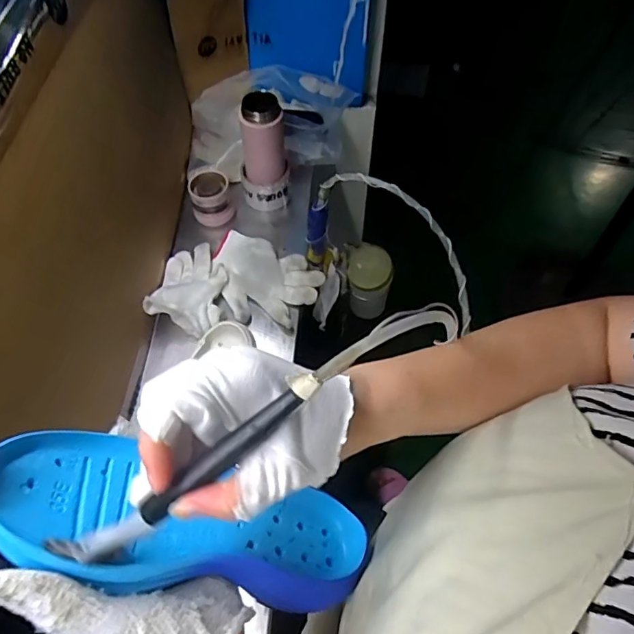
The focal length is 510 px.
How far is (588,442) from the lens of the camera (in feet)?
0.75

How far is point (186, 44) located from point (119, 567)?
81.3 cm

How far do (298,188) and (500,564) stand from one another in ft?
2.62

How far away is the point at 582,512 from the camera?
211 millimetres

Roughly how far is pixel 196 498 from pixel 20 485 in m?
0.10

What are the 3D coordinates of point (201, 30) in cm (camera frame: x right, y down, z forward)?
(-18.5, -45.6, 82.0)

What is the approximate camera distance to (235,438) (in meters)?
0.24

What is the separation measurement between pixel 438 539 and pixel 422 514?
0.03 m

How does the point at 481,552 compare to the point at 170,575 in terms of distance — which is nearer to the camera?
the point at 481,552

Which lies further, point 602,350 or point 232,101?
point 232,101

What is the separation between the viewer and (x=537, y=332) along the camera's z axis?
1.087 ft

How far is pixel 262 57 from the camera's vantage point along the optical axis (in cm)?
91.2

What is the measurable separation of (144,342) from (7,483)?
473 mm

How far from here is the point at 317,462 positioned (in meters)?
0.25

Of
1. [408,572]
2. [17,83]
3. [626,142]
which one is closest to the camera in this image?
[408,572]

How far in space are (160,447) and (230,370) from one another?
0.157 ft

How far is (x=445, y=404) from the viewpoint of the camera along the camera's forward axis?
0.981 ft

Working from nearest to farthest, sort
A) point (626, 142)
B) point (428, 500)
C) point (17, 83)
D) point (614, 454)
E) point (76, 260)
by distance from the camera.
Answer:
1. point (614, 454)
2. point (428, 500)
3. point (17, 83)
4. point (76, 260)
5. point (626, 142)

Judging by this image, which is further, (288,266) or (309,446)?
(288,266)

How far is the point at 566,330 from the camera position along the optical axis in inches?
13.00

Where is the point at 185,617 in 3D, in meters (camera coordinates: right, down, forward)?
(-0.070, 0.160, 0.263)

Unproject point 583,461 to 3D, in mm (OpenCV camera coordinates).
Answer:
(115, 63, 224)

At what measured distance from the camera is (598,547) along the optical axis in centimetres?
19.7
